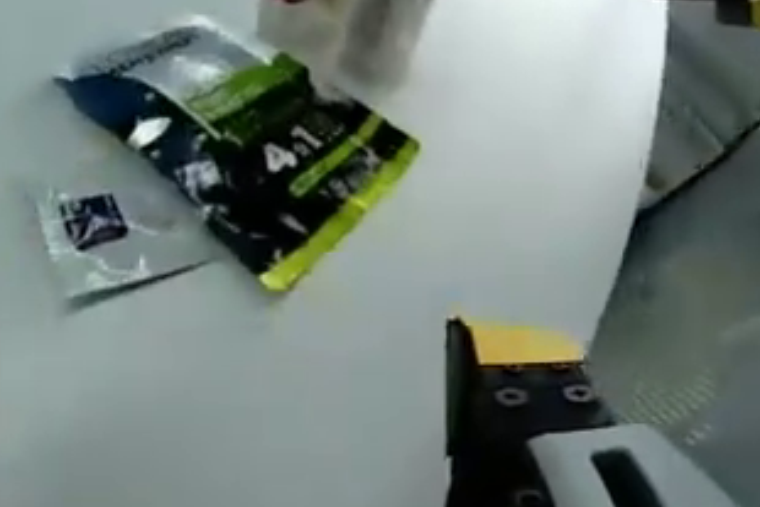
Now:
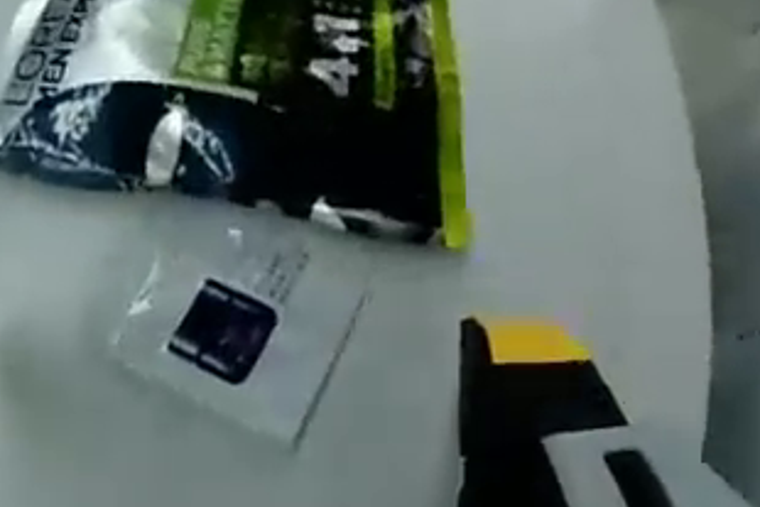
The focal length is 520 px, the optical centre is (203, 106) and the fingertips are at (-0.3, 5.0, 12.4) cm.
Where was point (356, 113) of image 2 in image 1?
[274, 185]
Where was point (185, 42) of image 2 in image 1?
[207, 94]
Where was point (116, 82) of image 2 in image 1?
[152, 87]
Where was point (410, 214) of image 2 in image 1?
[258, 251]
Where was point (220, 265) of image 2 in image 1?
[127, 196]
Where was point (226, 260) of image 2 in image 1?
[133, 199]
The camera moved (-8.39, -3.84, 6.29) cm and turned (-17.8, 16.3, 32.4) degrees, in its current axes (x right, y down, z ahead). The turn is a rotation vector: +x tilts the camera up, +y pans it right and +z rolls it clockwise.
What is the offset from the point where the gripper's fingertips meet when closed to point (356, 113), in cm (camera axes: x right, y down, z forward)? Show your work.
In image 1: (274, 185)
Lens distortion: small
Without the rotation = (274, 185) rotated by (17.8, -16.3, -32.4) degrees = (118, 20)
Shift in x = 118 - 356 = -238 px
Pixels from centre = 118 - 203 = -85 px
Depth = (focal length * move right - pixels from centre * move ahead) / shift = (520 * (-8.39) - (-85) * 6.29) / (-238) = (-4362.8 - (-534.65)) / (-238) = -3828.15 / (-238) = 16.1 cm
Right of the camera ~ 4.9 cm
Down from the camera ~ 0.2 cm
Offset = (right, down, depth) - fingertips = (4.9, 0.2, 16.1) - (-0.3, 5.0, 12.4) = (5.2, -4.8, 3.7) cm
Is that point where the fingertips would close? no
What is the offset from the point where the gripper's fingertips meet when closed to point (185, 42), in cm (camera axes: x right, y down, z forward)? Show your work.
In image 1: (207, 94)
Lens distortion: small
Without the rotation = (207, 94) rotated by (17.8, -16.3, -32.4) degrees = (2, -26)
Shift in x = 2 - 185 = -183 px
Pixels from centre = 2 - 203 = -201 px
Depth = (focal length * move right - pixels from centre * move ahead) / shift = (520 * (-8.39) - (-201) * 6.29) / (-183) = (-4362.8 - (-1264.29)) / (-183) = -3098.51 / (-183) = 16.9 cm
Right of the camera = (x - centre x) * depth / focal length = (185 - 203) * 16.9 / 520 = -0.6 cm
Down from the camera = (y - centre y) * depth / focal length = (42 - 106) * 16.9 / 520 = -2.1 cm
Offset = (right, down, depth) - fingertips = (-0.6, -2.1, 16.9) - (-0.3, 5.0, 12.4) = (-0.3, -7.1, 4.5) cm
Is that point where the fingertips would close? no
